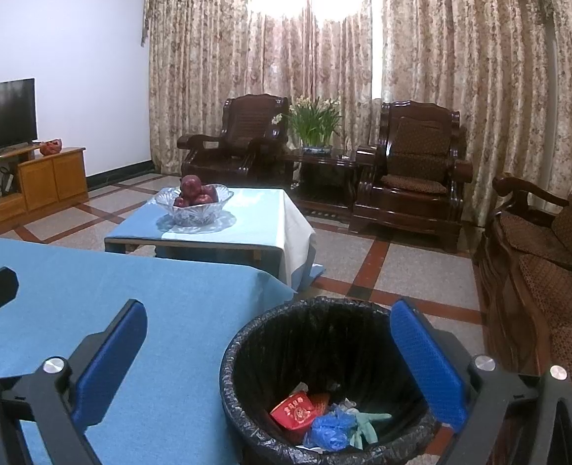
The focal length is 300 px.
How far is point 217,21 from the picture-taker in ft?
9.387

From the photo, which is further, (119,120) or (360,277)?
(119,120)

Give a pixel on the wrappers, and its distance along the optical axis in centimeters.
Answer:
(328,416), 49.2 centimeters

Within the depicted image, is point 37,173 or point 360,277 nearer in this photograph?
point 360,277

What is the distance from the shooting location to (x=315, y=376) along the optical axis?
58.5 centimetres

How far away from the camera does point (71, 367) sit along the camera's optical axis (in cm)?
6.8

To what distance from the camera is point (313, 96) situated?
272.9 centimetres

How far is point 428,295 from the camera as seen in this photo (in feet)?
4.796

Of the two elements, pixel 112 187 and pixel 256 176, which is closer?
pixel 256 176

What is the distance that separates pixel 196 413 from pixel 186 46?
12.988ft

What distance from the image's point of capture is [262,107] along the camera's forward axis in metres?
2.855

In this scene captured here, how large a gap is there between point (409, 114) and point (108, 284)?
8.314ft

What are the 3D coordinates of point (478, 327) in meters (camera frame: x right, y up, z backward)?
(0.919, -0.461, -1.184)

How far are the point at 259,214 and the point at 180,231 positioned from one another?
0.292 meters

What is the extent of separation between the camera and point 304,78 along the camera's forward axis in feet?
8.845

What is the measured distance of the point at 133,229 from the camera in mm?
914

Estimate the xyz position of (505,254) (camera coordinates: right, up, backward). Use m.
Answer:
(1.031, -0.121, -1.155)

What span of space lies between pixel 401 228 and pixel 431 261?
32.7 cm
